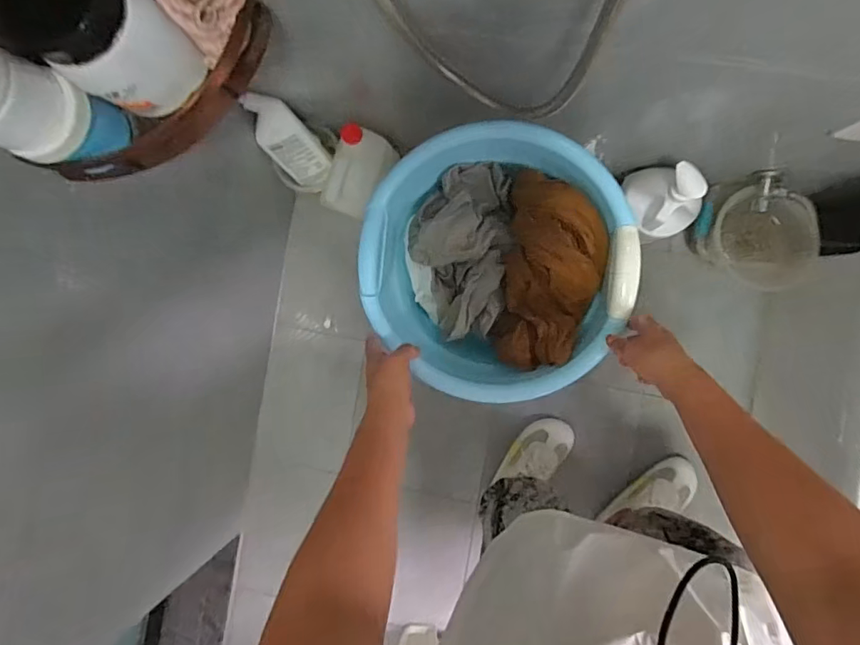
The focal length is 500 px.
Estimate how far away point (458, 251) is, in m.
0.665
